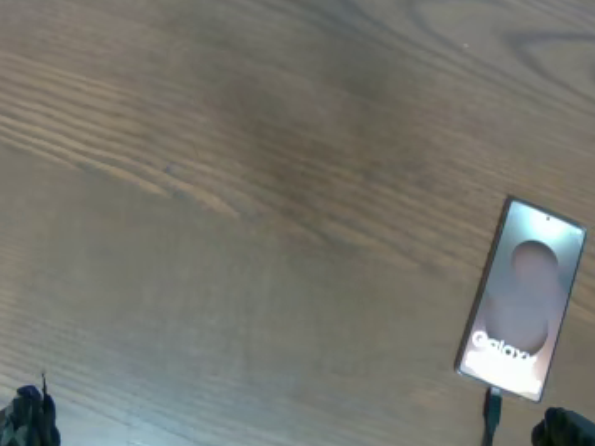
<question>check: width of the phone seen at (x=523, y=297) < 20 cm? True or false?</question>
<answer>true</answer>
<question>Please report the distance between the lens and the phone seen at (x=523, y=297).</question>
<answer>470 mm</answer>
